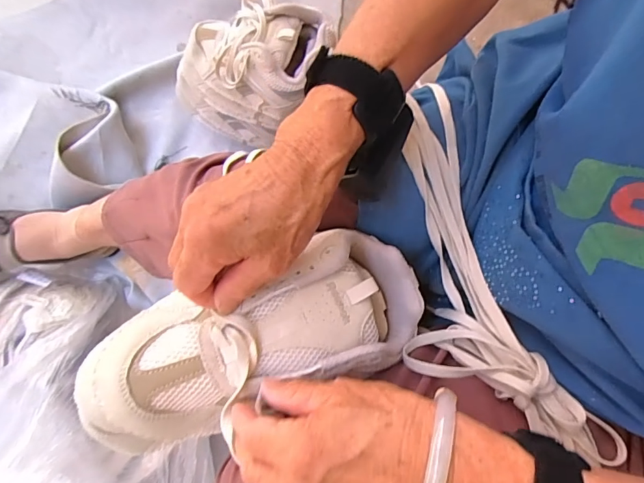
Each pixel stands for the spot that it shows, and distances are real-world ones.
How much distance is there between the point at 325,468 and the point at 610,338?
0.628 ft

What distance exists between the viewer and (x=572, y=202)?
0.24 m

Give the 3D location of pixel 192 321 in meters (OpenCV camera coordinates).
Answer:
(-0.090, 0.056, 0.294)

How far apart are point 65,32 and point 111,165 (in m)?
0.32

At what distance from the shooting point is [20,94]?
75.3 cm

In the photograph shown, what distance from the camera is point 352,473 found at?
0.20 metres

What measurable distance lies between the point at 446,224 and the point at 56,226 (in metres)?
0.54

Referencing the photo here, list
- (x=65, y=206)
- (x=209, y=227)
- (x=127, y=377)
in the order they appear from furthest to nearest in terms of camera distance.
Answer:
(x=65, y=206) > (x=127, y=377) > (x=209, y=227)

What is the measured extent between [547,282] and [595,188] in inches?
2.90

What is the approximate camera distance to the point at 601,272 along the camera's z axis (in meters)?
0.25

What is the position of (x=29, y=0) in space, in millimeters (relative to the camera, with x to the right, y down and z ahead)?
(-578, -475, 840)

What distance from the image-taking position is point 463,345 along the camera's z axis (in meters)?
0.32

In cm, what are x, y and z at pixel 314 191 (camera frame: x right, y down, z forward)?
(-0.4, -2.9, 24.2)

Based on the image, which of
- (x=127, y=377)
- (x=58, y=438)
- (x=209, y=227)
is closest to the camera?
(x=209, y=227)

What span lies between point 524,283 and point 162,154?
0.63m

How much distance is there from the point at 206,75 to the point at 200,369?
0.46 meters

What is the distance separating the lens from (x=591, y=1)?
227mm

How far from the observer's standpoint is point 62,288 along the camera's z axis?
24.07 inches

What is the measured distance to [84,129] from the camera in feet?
2.17

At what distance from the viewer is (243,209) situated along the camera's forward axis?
0.773ft

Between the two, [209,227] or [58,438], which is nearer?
[209,227]

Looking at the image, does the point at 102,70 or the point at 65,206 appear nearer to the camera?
the point at 65,206

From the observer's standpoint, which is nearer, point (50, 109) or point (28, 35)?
point (50, 109)
